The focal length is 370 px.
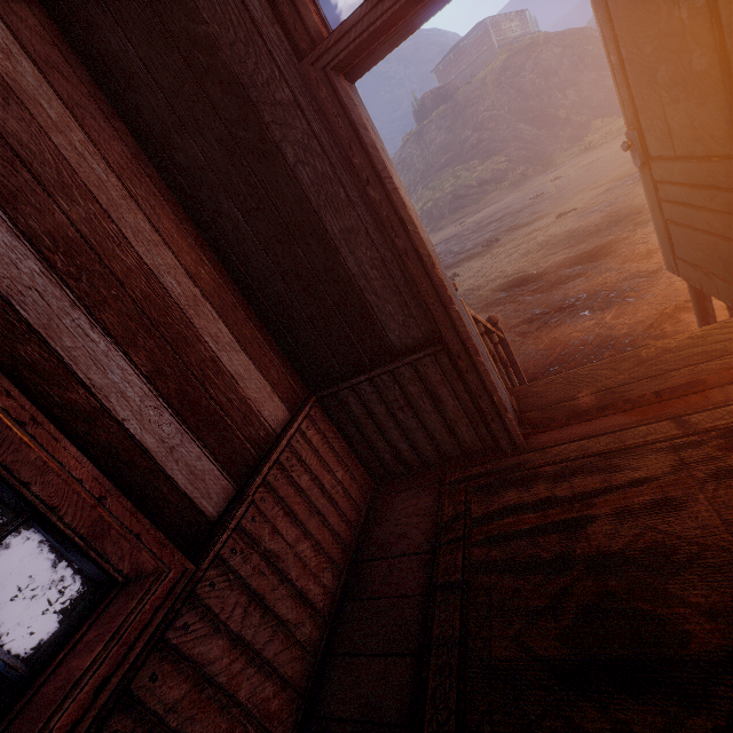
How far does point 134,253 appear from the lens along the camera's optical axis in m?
1.76

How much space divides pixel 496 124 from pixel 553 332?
97.1 ft

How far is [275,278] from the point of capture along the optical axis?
2.21 metres

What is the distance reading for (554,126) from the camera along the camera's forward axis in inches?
1006

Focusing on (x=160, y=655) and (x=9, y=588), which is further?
(x=9, y=588)

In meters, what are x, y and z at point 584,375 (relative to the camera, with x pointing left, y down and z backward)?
(-1.47, 0.06, -2.48)

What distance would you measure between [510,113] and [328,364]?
109ft

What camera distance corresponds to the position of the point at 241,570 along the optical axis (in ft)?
5.27

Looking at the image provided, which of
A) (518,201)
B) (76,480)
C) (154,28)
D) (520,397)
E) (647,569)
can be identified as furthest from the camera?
(518,201)

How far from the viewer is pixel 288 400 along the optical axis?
91.7 inches

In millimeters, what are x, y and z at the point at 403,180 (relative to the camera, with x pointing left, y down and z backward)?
(-3409, -17043, -33562)

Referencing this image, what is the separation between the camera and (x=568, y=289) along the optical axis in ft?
20.3

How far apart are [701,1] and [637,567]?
2.37 meters

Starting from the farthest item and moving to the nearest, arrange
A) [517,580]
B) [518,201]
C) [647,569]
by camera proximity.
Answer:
[518,201] > [517,580] > [647,569]

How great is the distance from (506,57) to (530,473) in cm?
3903

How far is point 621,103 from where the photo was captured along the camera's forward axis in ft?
8.87

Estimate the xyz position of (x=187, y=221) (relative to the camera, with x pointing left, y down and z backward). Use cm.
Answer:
(104, -84, -213)

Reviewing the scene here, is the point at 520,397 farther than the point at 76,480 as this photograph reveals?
Yes

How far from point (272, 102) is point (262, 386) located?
1459 millimetres

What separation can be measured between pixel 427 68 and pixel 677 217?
294ft

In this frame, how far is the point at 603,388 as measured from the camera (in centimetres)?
227

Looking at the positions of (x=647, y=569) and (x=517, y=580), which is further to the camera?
(x=517, y=580)

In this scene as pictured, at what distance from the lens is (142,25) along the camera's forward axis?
1746mm
